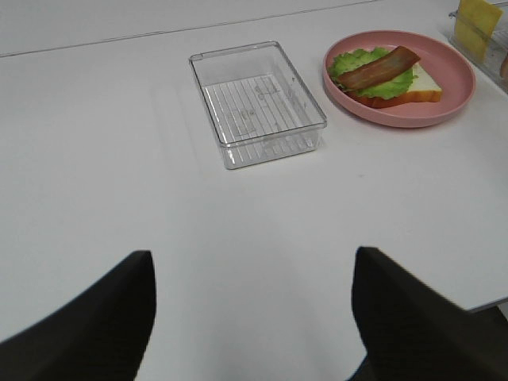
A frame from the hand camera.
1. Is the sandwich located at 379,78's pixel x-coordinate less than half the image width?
no
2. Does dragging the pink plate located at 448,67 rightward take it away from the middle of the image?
yes
